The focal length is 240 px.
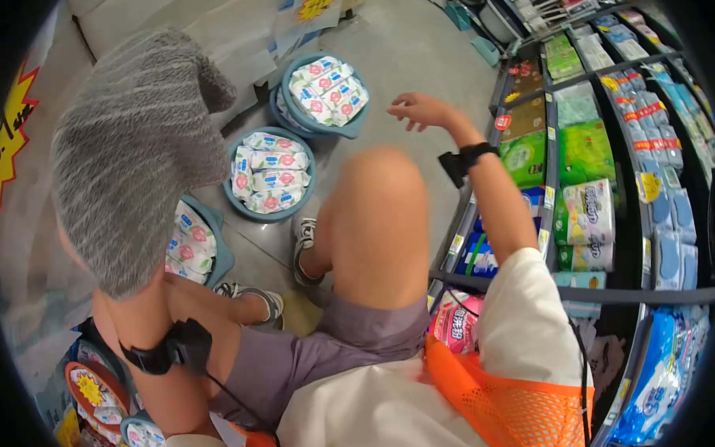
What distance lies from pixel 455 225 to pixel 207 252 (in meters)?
0.889

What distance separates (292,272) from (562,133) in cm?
127.7

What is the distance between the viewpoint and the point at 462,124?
0.364 meters

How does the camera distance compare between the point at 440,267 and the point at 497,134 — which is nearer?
the point at 440,267

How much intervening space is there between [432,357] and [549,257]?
0.521 metres

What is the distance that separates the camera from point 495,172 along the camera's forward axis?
0.329 meters

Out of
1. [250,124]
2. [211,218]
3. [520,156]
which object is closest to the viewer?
[211,218]

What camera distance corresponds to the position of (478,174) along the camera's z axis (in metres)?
0.346

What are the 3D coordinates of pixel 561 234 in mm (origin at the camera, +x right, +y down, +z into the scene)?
(654, 38, 576)

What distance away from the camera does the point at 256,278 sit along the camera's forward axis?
2.190ft

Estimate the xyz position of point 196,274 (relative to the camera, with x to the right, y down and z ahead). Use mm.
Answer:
(-358, 113, 445)

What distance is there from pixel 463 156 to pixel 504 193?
0.096 metres

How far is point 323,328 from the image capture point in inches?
19.73

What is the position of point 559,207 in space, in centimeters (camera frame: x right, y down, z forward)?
(67.6, -5.1, 60.4)

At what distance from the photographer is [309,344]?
419mm

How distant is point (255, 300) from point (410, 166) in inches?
18.71

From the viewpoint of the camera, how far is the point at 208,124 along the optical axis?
6.12 inches

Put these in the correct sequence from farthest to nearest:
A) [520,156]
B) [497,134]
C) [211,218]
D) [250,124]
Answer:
[497,134]
[520,156]
[250,124]
[211,218]

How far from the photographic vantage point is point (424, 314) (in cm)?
39.6

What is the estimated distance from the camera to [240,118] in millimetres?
666

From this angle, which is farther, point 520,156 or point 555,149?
point 520,156

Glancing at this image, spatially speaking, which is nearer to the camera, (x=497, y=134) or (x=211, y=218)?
(x=211, y=218)

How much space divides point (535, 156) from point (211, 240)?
1.218 m
